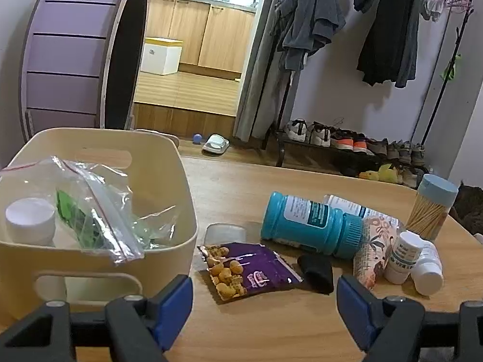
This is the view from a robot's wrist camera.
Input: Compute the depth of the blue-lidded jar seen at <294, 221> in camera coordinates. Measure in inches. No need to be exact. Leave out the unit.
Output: 13
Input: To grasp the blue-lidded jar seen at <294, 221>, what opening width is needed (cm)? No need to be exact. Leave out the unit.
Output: 5
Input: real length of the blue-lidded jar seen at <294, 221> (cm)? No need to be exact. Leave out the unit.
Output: 9
